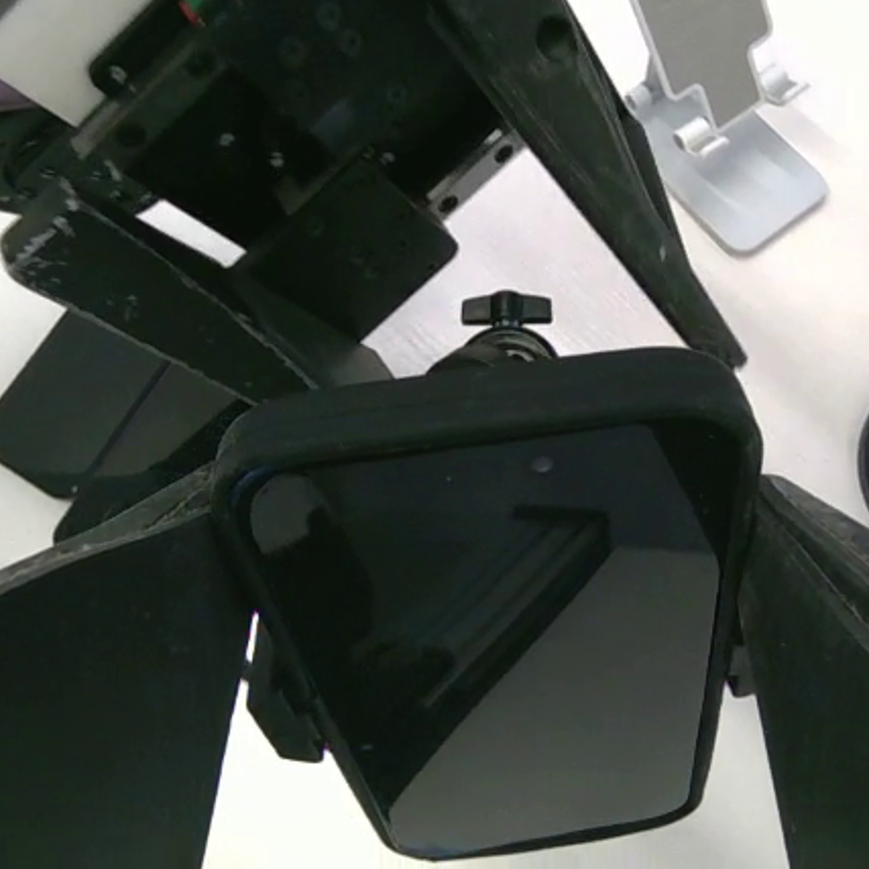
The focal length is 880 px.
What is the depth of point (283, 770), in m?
0.39
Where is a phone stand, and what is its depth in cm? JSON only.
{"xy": [739, 178], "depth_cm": 46.9}
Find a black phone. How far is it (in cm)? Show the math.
Position in the image: (487, 517)
Opposite edges: (269, 638), (735, 579)
Size in the image = √((735 - 269)² + (638 - 579)²) = 470 px
Actual size ≈ 7.0 cm
Distance from the camera = focal length × actual size / size in the image = 880 × 7.0 / 470 = 13.1 cm
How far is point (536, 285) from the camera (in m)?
0.46
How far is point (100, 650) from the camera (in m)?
0.09
